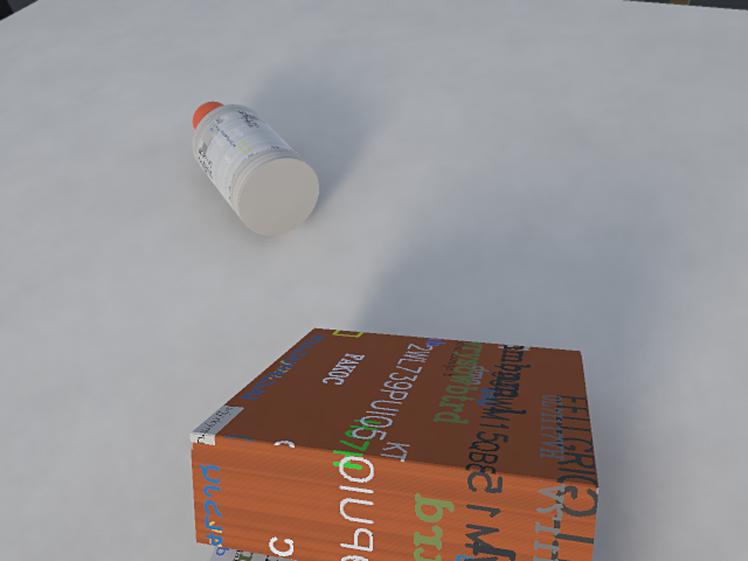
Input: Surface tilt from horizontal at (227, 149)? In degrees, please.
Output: 30
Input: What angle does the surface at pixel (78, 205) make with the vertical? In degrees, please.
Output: 90
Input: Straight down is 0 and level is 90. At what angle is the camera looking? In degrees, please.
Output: 46
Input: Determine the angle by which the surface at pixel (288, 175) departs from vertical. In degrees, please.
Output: 0
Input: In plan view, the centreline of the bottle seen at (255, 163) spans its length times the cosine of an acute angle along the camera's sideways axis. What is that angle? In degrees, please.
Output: 59
